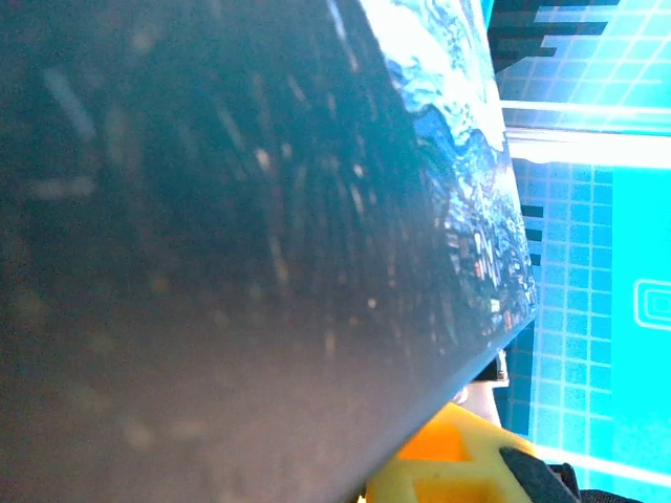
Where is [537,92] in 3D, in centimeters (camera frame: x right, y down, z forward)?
(31.4, -24.6, 62.9)

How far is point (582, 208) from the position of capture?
2.247ft

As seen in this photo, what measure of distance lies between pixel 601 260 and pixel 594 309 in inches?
3.27

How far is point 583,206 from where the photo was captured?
2.248 ft

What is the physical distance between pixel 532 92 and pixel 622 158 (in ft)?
0.68

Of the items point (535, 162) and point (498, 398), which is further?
point (535, 162)

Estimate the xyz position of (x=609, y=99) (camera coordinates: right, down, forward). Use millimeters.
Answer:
(416, -230, 612)

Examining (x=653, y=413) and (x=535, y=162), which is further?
(x=535, y=162)

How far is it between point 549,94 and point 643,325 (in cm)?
38.0

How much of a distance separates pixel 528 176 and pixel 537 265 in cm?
16.4

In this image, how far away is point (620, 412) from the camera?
22.99 inches

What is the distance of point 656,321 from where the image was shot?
0.61 metres

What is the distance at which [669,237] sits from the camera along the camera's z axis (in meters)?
0.65

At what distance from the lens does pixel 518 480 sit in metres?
0.05

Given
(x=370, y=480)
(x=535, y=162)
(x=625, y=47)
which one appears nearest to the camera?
(x=370, y=480)

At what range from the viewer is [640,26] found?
497 millimetres

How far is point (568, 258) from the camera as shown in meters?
0.66

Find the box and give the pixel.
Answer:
(262, 242)
